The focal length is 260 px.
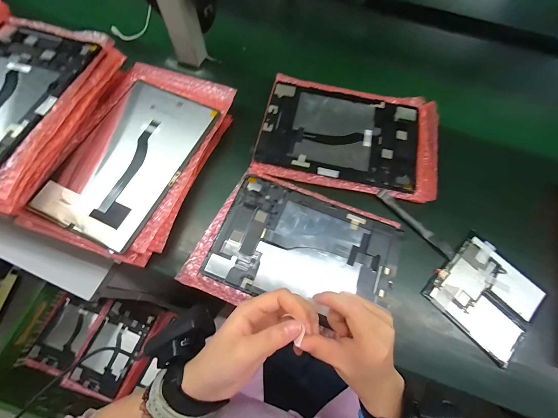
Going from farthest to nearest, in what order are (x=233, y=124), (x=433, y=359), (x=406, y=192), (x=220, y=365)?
(x=233, y=124) > (x=406, y=192) > (x=433, y=359) > (x=220, y=365)

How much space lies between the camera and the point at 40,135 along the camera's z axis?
1.066 feet

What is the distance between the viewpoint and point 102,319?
866 millimetres

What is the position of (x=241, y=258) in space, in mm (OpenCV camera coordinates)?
(-52, 69, 354)

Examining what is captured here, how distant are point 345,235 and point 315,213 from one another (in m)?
0.054

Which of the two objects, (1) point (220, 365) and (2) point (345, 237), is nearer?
(1) point (220, 365)

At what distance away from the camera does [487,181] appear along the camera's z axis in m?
0.528

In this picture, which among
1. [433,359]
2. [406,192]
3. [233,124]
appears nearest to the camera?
[433,359]

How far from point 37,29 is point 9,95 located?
0.150 meters

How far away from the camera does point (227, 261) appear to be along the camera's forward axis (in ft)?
1.156

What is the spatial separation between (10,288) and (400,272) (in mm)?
1170

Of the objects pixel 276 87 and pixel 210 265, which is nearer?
pixel 210 265

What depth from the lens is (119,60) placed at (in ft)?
1.356

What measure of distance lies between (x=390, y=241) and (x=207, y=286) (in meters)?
0.261

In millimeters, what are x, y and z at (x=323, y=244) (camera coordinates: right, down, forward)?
(63, 51, 362)

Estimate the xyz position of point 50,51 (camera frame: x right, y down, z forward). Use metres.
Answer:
(-0.338, -0.233, 0.377)

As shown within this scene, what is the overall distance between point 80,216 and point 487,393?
0.541 m

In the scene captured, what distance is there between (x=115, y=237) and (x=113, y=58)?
291 millimetres

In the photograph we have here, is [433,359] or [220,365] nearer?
[220,365]

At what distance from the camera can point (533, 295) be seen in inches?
13.73

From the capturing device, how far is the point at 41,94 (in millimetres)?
343

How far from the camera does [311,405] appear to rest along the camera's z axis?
0.398 m

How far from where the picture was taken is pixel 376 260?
35.4 cm
